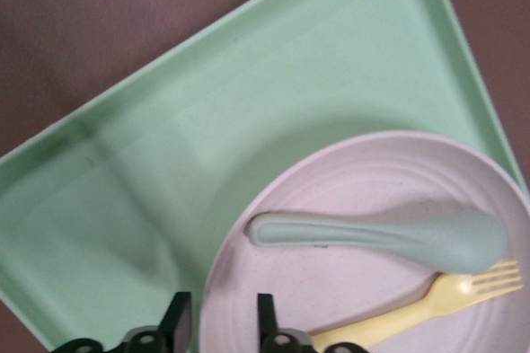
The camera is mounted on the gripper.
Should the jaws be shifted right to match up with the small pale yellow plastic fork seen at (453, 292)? Yes
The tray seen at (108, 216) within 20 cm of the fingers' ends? Yes
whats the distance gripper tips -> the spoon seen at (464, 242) About 13.3 cm
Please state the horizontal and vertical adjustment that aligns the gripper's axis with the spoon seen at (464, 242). Right 12.6 cm, then up 3.5 cm
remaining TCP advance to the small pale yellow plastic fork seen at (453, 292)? About 3.4 cm
